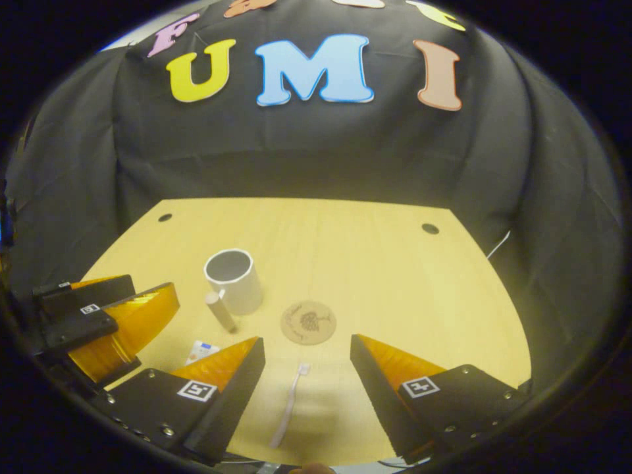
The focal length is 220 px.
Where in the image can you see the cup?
(233, 276)

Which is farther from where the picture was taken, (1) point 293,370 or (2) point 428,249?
(2) point 428,249

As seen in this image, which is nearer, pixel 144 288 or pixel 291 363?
pixel 291 363

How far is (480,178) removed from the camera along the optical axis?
495 millimetres

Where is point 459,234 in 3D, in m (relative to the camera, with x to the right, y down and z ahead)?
(0.408, -0.011, 0.502)

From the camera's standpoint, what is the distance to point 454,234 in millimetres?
505

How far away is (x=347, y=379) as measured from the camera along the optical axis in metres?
0.213

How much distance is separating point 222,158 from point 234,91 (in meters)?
0.281

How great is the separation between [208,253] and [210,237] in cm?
6.8

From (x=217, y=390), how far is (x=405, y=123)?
683 millimetres

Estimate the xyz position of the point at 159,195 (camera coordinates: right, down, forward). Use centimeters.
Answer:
(-67.7, -21.1, 72.0)

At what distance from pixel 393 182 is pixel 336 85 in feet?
1.236

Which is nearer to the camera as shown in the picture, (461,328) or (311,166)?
(461,328)

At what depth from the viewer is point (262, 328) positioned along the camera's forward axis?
281 mm

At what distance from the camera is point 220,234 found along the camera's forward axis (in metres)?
0.492

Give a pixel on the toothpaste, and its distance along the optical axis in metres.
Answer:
(201, 349), 0.233 metres

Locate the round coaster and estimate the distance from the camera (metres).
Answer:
(307, 322), 0.289 metres

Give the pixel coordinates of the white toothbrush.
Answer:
[289,404]

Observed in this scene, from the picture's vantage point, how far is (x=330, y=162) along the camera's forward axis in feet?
2.006

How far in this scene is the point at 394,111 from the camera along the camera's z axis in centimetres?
46.6

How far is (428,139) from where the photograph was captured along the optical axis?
49.8 centimetres
